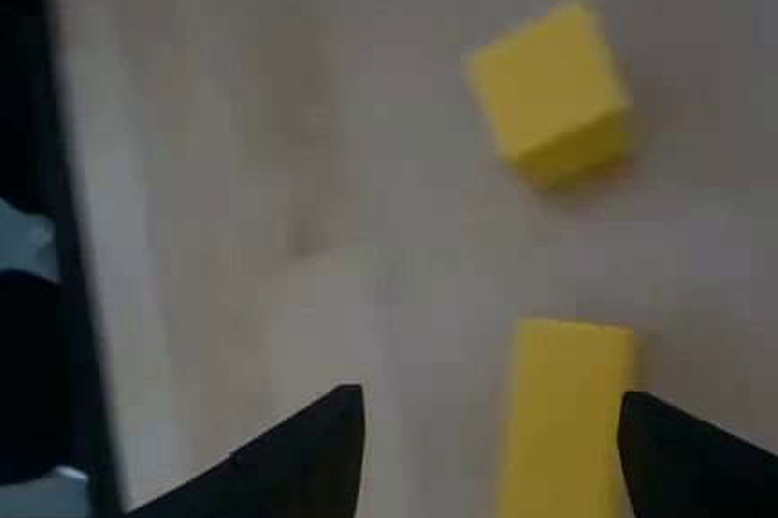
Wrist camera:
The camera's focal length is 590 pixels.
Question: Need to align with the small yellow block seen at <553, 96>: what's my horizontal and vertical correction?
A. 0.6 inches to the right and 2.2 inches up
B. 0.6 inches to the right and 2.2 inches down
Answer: A

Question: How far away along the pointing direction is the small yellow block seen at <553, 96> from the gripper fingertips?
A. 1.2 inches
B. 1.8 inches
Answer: B

